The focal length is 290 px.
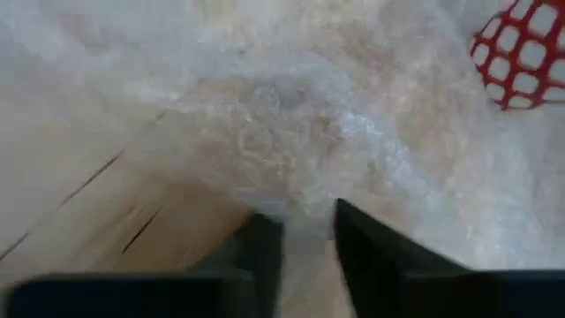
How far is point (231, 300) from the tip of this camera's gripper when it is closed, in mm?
75

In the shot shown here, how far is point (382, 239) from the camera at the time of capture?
71 mm

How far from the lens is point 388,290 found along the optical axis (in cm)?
6.3

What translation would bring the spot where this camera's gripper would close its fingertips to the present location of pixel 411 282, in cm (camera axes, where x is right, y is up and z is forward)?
(1.4, -0.4, -5.5)

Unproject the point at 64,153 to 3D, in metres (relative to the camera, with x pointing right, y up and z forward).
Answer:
(-0.070, 0.003, 0.090)

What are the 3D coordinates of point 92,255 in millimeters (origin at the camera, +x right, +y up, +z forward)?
(-60, -29, 88)

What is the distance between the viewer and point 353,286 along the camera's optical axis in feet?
0.275

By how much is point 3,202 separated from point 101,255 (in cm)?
3.0

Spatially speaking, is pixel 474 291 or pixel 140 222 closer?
pixel 474 291

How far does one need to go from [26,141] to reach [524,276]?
121 millimetres

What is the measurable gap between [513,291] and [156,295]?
0.044 m

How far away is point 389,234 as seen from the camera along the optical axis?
0.075 meters

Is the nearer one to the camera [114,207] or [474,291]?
[474,291]

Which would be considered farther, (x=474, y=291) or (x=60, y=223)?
(x=60, y=223)

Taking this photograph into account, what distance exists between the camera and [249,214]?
0.119 metres

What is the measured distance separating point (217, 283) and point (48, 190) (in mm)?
83

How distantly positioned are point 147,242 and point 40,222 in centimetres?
3.0

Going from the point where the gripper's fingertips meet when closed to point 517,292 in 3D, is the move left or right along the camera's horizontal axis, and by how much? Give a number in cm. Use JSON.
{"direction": "right", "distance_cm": 1.9}

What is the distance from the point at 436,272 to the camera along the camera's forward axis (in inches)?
2.17

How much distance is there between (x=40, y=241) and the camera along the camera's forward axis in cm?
8.3

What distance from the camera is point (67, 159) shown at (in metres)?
0.090

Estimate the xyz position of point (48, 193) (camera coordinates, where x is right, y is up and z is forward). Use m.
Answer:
(-0.072, -0.010, 0.086)

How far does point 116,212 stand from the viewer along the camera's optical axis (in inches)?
3.66
